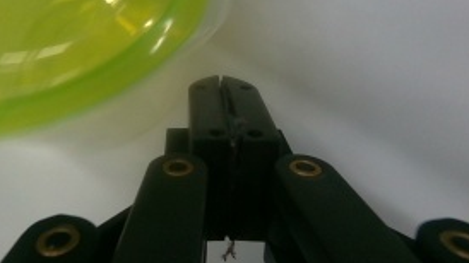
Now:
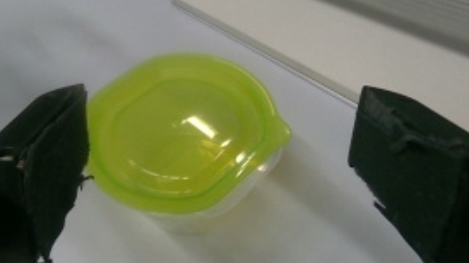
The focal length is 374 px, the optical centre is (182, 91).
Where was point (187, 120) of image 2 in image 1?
moved
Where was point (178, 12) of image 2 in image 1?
out of view
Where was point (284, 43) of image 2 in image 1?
out of view
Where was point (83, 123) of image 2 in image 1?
on the gripper
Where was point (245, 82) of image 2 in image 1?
out of view
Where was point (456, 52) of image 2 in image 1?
out of view
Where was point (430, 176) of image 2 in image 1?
on the gripper
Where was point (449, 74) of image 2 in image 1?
out of view
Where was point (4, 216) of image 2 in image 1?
on the gripper
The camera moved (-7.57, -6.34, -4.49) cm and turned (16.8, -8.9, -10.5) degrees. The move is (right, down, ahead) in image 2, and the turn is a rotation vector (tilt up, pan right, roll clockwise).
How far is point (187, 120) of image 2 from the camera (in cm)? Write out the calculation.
Match in image 1: it moved, so can't triangulate
Depth by eye ≈ 20.4 cm
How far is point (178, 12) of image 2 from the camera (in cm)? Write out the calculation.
Match in image 1: out of view, so can't triangulate
Depth by eye ≈ 37.9 cm
